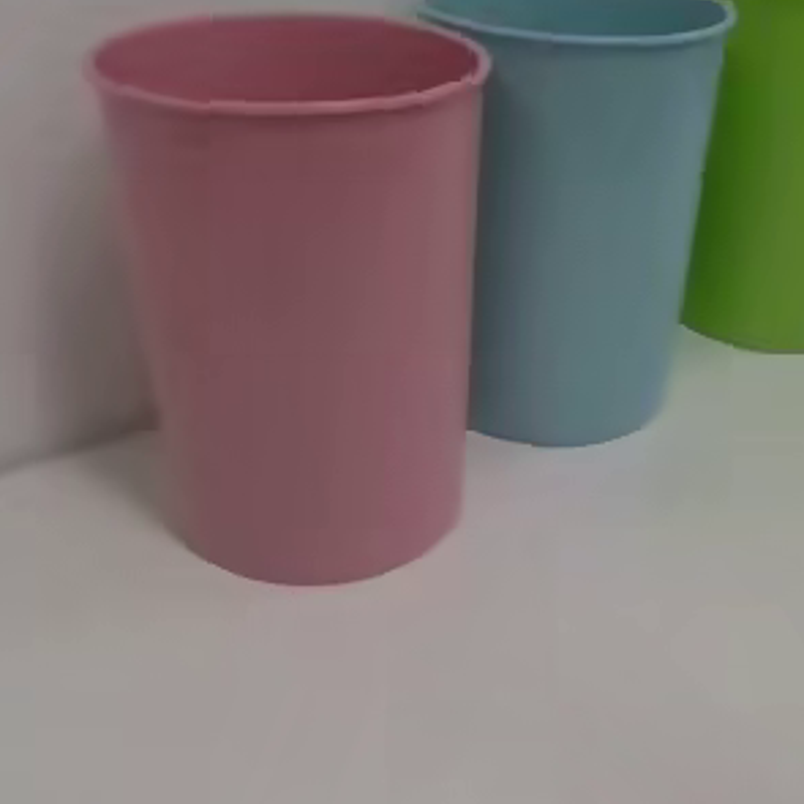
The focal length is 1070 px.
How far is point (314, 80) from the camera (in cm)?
51.4
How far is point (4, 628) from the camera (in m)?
0.480
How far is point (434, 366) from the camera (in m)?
0.477
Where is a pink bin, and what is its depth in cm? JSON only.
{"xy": [303, 241], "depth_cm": 40.9}
